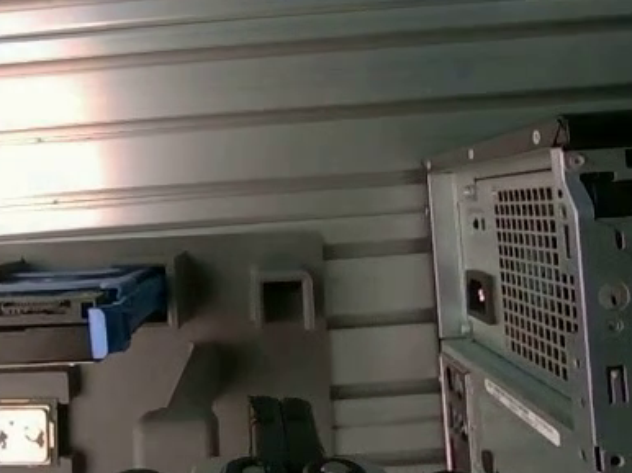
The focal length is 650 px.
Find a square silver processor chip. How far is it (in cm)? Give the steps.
Location: (20, 432)
Endpoints: (22, 405), (22, 465)
Span in the image = 465 − 405 = 60 px
Actual span ≈ 3.3 cm
Distance = focal length × actual span ÷ span in the image = 650 × 3.3 ÷ 60 = 35.8 cm
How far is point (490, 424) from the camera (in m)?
0.286
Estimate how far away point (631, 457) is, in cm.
19.3
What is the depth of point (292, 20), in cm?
37.9
